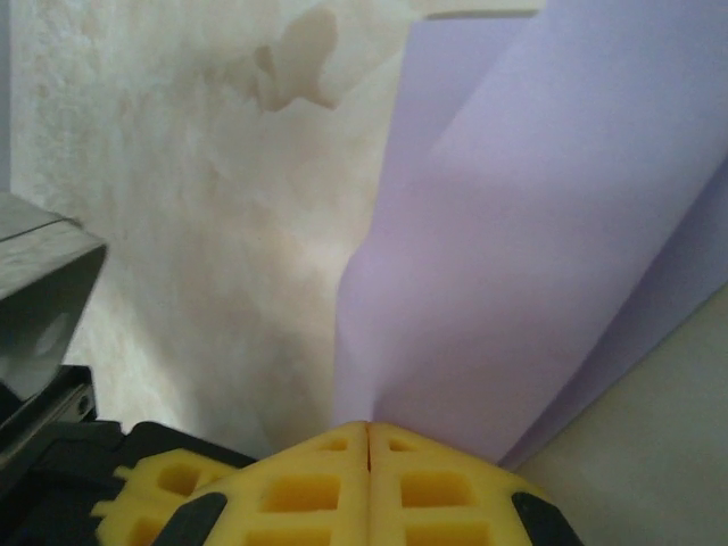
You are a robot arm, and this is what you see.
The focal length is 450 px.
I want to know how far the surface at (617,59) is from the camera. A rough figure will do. About 7 cm from the camera.
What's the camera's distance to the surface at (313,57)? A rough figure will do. Depth: 12 cm.
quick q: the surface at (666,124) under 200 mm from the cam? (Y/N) Y
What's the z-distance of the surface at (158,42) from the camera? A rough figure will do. Close to 20 cm.
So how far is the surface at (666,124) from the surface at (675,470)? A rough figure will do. Straight line: 5 cm.
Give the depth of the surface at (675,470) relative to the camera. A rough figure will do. It's 7 cm away.
